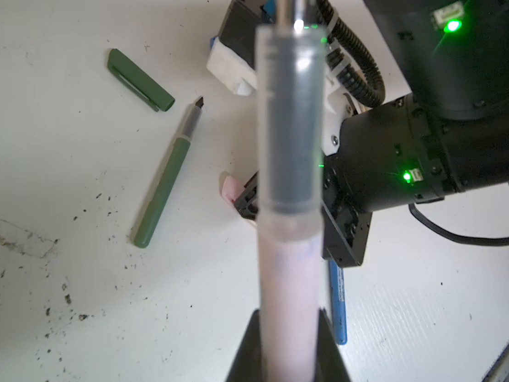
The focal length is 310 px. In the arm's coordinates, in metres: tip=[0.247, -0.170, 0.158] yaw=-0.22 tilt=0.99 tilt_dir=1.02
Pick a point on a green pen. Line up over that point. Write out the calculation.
Green pen: at (184, 137)
Where the gripper would land: (189, 319)
Error right in the image ≈ -0.023 m
Error up in the image ≈ 0.121 m
Image right, in the arm's axes = (cos(yaw), sin(yaw)) = (cos(-0.22), sin(-0.22)) = (0.976, -0.218)
Image up, in the arm's axes = (-sin(yaw), cos(yaw)) = (0.218, 0.976)
Move = error right × image right + error up × image up = -0.023 × (0.976, -0.218) + 0.121 × (0.218, 0.976) = (0.004, 0.123) m
Target = tip + move = (0.247, -0.170) + (0.004, 0.123) = (0.251, -0.047) m
Distance to move = √(0.004² + 0.123²) = 0.123 m
Lined up already (within 0.02 m)? 0.123 ≥ 0.02, so no
